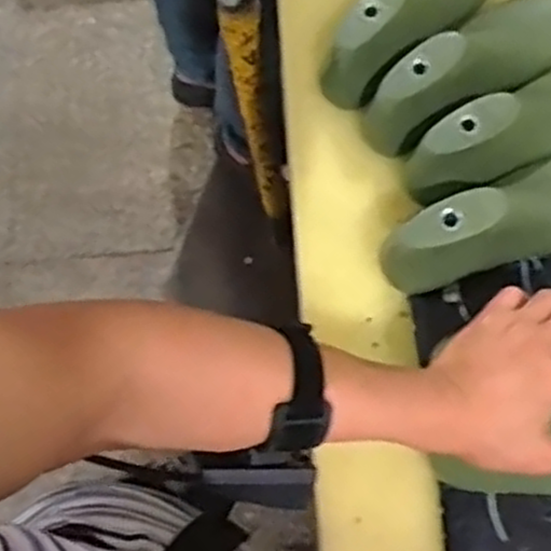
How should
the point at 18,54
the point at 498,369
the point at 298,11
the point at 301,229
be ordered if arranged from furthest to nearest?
the point at 18,54 > the point at 298,11 > the point at 301,229 > the point at 498,369

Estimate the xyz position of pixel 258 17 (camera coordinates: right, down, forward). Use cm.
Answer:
(-1.7, -26.4, 84.3)

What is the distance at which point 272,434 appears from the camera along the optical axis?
1.411ft

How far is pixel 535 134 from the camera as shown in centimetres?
61.9

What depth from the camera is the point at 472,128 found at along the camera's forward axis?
23.10 inches

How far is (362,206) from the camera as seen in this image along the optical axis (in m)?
0.66

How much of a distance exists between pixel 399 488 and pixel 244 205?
33.52 inches

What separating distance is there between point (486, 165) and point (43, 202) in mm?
1012

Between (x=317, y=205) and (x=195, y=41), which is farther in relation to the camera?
(x=195, y=41)

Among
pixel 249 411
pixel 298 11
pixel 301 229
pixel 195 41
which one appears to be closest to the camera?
pixel 249 411

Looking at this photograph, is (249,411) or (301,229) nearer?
(249,411)

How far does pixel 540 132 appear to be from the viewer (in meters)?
0.62

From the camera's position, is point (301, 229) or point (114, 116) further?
point (114, 116)

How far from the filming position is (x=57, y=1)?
1561 millimetres

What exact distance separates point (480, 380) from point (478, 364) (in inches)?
0.43

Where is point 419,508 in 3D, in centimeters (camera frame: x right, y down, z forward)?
(10.2, 16.5, 57.7)

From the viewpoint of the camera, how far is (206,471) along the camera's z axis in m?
0.45

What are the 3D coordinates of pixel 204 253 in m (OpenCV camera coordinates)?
(-0.120, -0.037, 1.399)

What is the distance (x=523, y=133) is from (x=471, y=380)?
232 millimetres

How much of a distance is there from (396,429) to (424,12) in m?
0.34

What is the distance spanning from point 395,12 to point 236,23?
270mm

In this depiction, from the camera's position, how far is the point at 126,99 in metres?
1.45

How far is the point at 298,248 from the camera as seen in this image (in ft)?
2.13
